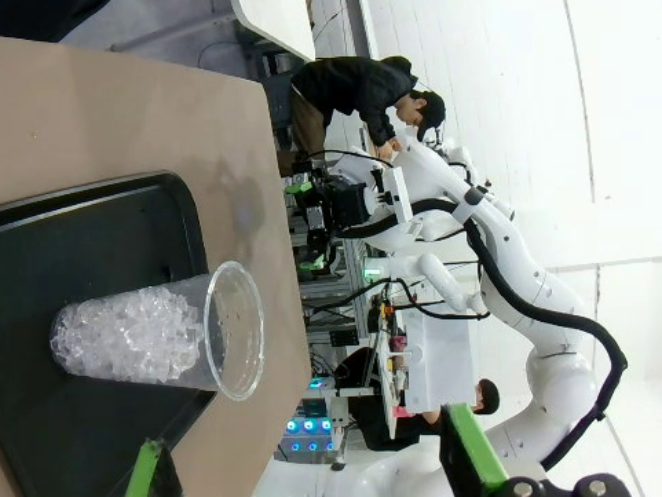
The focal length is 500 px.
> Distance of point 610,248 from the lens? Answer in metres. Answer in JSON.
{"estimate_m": 3.845}
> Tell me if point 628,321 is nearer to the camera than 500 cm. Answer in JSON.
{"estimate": true}
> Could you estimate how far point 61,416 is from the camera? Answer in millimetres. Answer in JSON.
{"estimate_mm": 330}
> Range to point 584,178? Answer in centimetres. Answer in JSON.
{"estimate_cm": 376.2}
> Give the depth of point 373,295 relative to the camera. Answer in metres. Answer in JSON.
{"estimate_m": 2.764}
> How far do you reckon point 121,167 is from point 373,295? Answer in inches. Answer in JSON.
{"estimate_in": 93.8}
